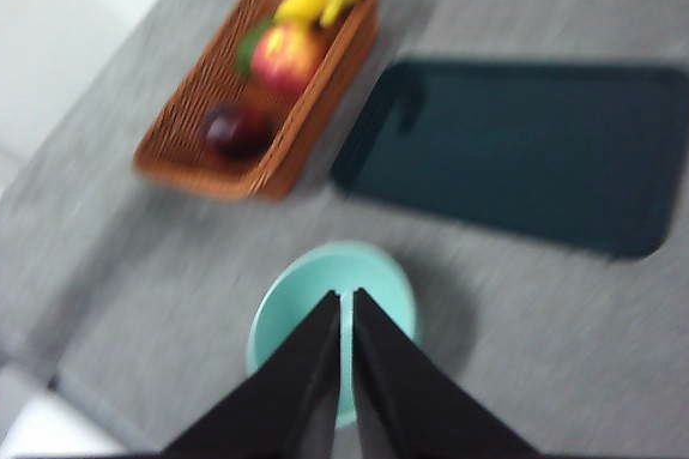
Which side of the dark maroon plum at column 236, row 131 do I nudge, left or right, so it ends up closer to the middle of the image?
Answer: left
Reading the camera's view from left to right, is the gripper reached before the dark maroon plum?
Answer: no
